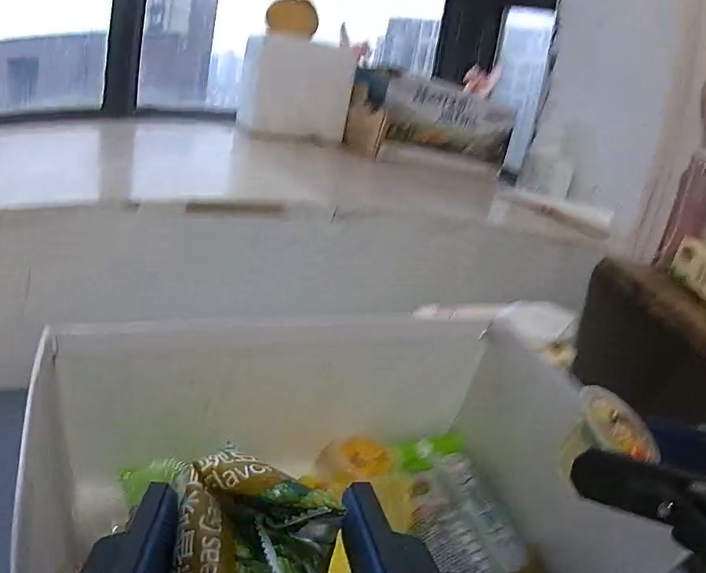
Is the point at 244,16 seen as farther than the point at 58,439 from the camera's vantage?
Yes

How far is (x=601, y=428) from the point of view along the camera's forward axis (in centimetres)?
15.7

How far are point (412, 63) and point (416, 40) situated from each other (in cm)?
6.0

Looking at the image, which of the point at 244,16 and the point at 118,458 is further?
the point at 244,16

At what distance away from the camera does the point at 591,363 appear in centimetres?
78.4

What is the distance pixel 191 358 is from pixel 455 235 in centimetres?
36.4

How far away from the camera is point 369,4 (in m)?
0.934

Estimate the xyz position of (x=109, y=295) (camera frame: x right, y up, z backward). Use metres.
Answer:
(-0.207, -0.003, -0.378)

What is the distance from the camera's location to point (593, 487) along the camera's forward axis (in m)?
0.144

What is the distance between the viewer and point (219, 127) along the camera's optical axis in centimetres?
79.8

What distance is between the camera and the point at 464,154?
868mm

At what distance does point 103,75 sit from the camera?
2.493ft

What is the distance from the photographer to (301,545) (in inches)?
3.94

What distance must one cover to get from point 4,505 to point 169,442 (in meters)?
0.118

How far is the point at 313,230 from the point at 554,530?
32.1cm

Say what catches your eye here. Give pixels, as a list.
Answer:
- white box [52,455]

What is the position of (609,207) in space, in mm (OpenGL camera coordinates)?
(446, 151, -747)

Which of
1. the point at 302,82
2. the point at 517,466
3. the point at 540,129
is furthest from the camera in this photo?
the point at 540,129
